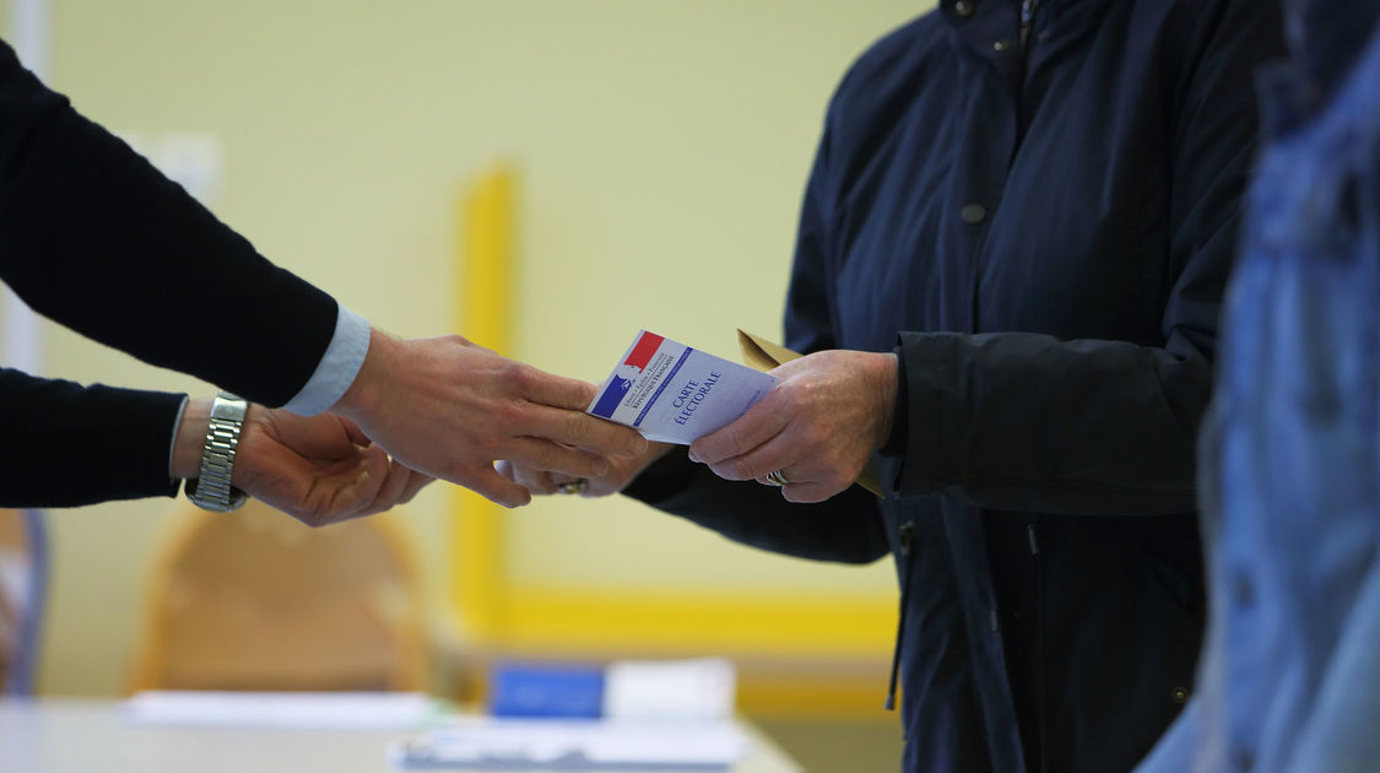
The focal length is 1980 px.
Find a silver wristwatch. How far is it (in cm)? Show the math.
Position in the image: (220, 457)
Endpoints: (211, 511), (231, 394)
Size in the image = √((231 − 211)² + (511 − 394)²) = 119 px
Actual size ≈ 7.5 cm
Distance = focal length × actual size ÷ size in the image = 1980 × 7.5 ÷ 119 = 124.8 cm
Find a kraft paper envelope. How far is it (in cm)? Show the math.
Position in the image: (782, 356)
Endpoints: (740, 329), (885, 496)
Size in the image = √((885 − 740)² + (496 − 329)²) = 221 px
Actual size ≈ 12.8 cm
Distance = focal length × actual size ÷ size in the image = 1980 × 12.8 ÷ 221 = 114.7 cm
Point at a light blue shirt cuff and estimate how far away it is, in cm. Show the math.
Position in the image: (334, 365)
Endpoints: (307, 415), (362, 318)
Size in the image = √((362 − 307)² + (415 − 318)²) = 112 px
Actual size ≈ 6.1 cm
Distance = focal length × actual size ÷ size in the image = 1980 × 6.1 ÷ 112 = 107.8 cm
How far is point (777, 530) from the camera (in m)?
1.295
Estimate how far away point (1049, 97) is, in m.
1.193
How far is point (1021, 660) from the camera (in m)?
1.154
